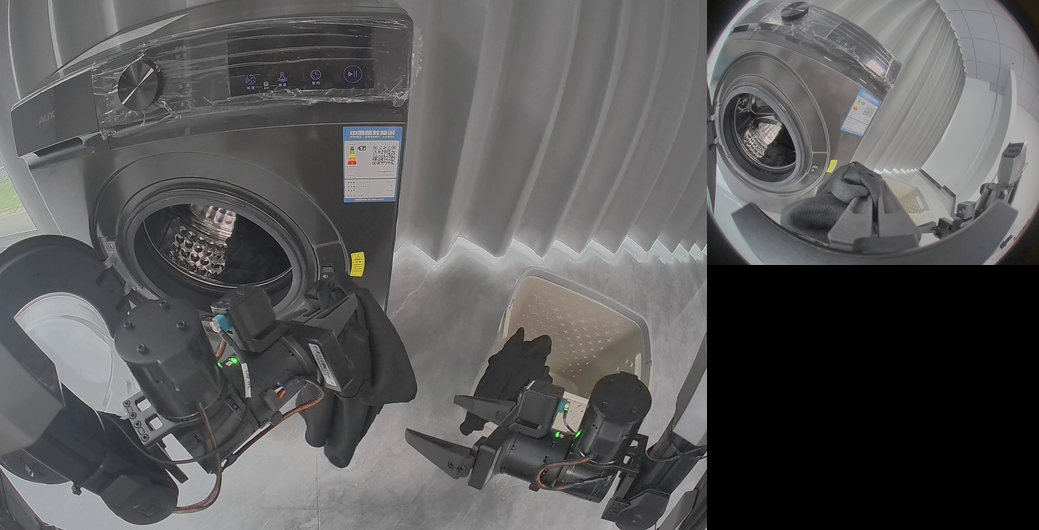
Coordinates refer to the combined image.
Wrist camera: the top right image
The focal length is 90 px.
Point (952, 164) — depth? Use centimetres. 151 cm.
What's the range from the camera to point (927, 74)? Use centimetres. 79 cm.
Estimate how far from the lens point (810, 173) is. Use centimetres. 23 cm.
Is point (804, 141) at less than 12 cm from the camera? No.
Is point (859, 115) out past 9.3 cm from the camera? Yes.
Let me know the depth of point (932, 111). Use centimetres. 111 cm.
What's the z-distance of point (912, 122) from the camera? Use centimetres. 101 cm.
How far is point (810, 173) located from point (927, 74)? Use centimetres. 124 cm.
